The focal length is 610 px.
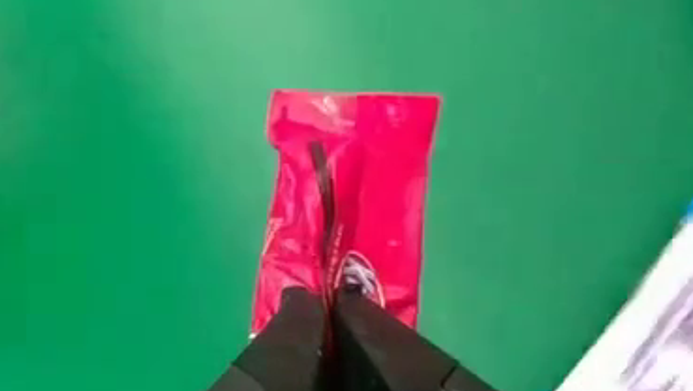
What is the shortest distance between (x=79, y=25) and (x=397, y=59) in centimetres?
12.5

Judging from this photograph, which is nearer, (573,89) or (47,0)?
(573,89)

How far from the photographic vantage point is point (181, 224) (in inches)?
8.03

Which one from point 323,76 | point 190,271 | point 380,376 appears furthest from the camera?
point 323,76

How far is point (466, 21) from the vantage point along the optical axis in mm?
225

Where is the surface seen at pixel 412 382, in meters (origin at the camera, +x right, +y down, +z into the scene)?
(0.007, 0.022, 0.071)

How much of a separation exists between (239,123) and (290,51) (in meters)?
0.033

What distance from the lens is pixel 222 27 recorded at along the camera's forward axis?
22.8 cm

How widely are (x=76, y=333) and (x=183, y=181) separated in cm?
6.3

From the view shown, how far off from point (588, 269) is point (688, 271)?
26mm

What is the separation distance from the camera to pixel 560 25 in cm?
22.2

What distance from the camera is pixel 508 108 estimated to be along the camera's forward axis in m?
0.213

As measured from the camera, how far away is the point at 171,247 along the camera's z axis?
20.2 cm

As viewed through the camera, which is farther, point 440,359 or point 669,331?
point 669,331

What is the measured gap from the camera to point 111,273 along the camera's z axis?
199 millimetres

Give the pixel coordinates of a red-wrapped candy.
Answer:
(352, 211)

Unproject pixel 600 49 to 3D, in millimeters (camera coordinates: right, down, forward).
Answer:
(85, -49, 219)

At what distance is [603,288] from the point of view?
0.634ft
